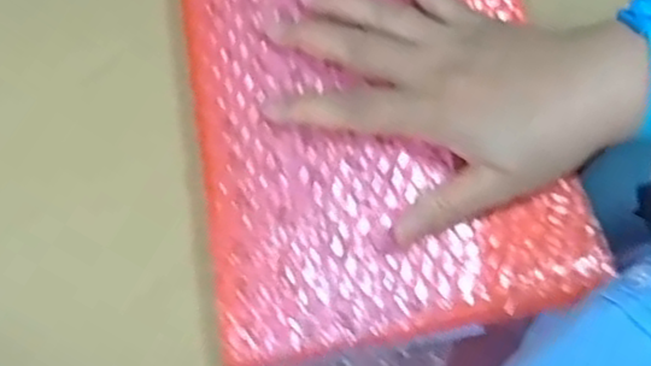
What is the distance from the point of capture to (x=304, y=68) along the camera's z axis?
422 mm

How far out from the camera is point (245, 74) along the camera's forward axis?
0.42 metres

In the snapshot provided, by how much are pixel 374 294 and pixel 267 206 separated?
67mm

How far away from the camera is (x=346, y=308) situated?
39.0 centimetres

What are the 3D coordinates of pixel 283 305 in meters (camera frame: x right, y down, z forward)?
(-0.019, 0.056, 0.388)

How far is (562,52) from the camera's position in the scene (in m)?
0.39

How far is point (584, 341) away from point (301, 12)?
0.22 meters

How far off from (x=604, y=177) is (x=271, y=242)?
18.3 centimetres

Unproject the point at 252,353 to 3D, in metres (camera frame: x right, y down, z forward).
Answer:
(-0.032, 0.076, 0.380)

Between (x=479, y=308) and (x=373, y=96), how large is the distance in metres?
0.11

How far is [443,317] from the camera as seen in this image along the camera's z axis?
1.275ft

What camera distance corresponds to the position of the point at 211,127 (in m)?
0.41

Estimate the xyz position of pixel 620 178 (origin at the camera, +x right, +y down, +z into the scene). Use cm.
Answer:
(15.9, -0.3, 43.2)

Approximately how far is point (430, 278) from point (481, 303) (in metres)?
0.03

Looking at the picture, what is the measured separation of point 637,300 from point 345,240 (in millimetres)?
138

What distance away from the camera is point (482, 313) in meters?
0.39

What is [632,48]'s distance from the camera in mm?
375

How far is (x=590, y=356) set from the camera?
29.7 cm
